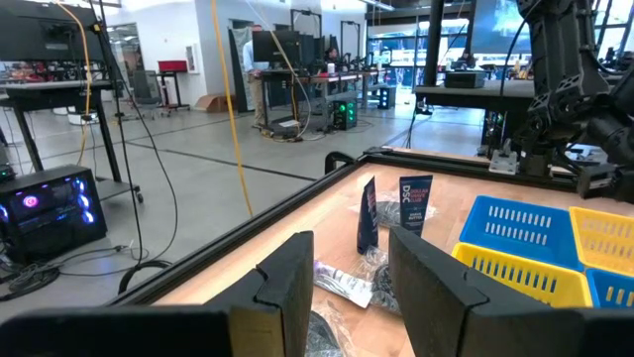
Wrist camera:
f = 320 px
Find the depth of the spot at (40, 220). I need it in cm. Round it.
188 cm
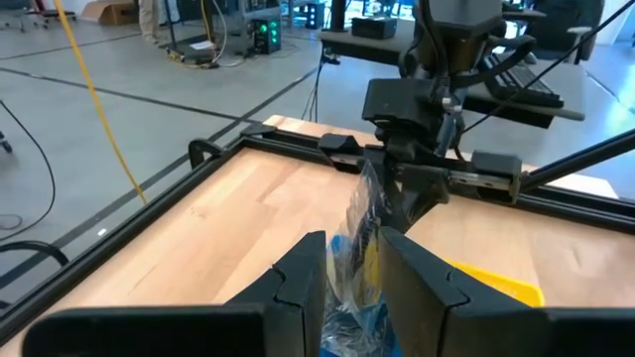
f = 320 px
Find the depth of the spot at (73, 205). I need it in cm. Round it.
176 cm
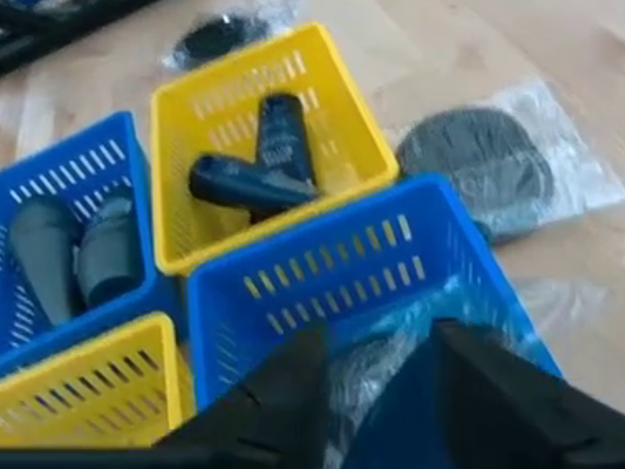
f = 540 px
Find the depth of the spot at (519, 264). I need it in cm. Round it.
24 cm
